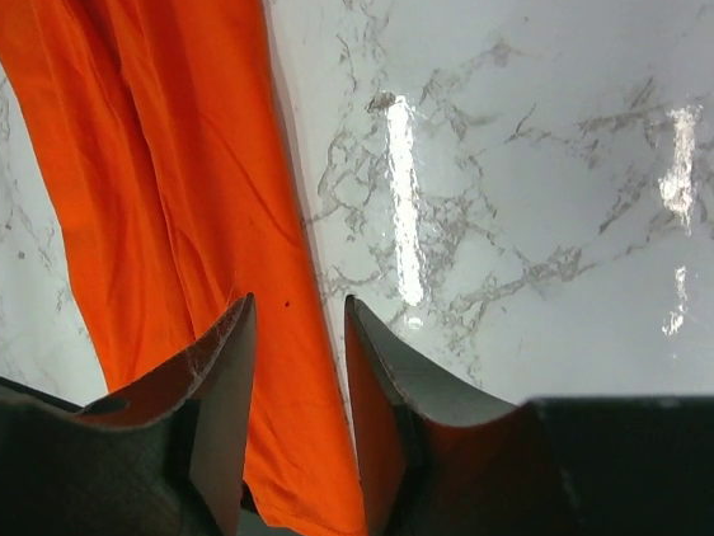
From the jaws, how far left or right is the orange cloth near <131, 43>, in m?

0.09 meters left, more or less.

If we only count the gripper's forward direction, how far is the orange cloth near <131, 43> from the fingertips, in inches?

Roughly 7 inches ahead of the tips.

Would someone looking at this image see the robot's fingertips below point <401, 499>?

No.

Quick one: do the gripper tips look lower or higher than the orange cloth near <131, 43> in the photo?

In the photo, the gripper tips appear lower than the orange cloth near <131, 43>.

